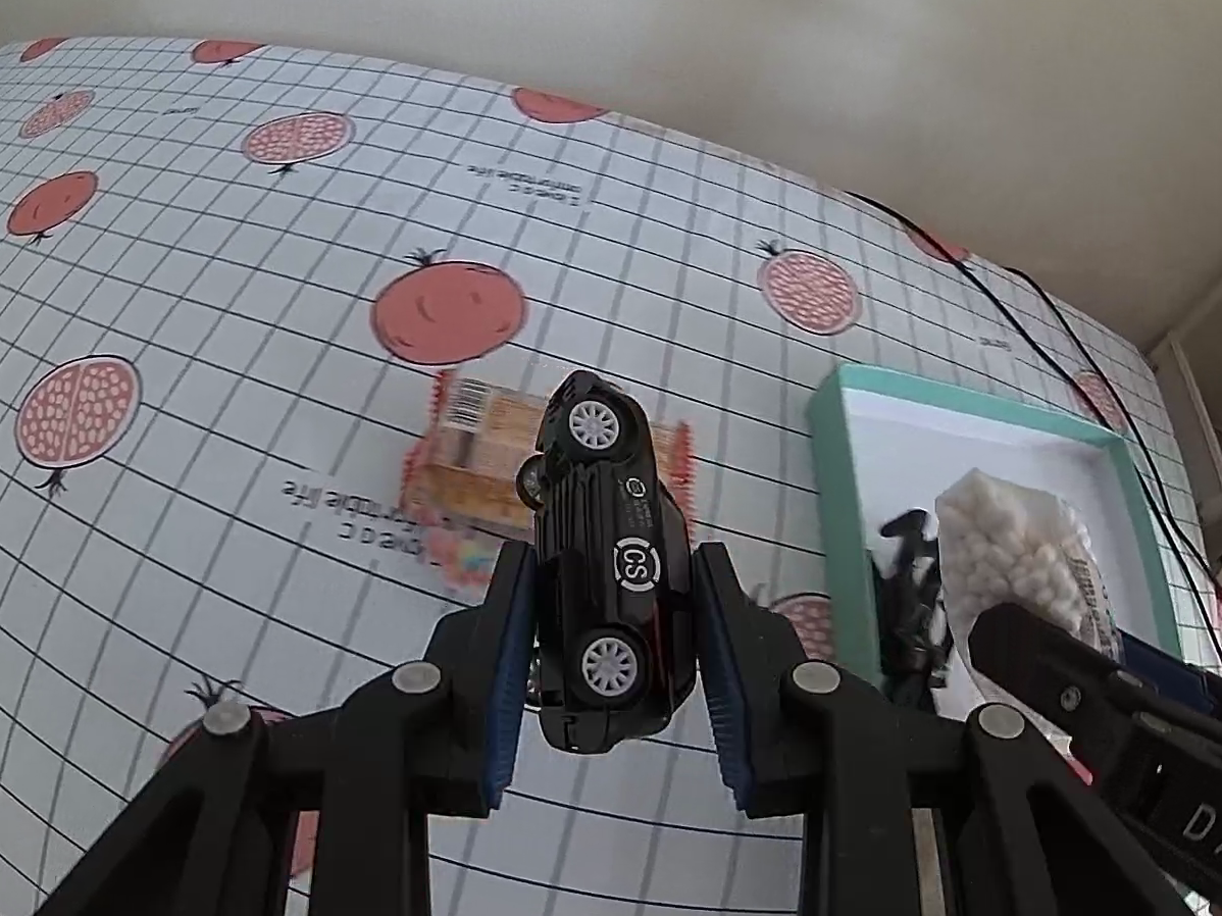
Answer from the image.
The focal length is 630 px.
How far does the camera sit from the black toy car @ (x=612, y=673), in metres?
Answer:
In camera coordinates, the black toy car @ (x=612, y=673) has a depth of 0.097 m.
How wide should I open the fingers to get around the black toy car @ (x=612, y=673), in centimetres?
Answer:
The width of the black toy car @ (x=612, y=673) is 2.7 cm.
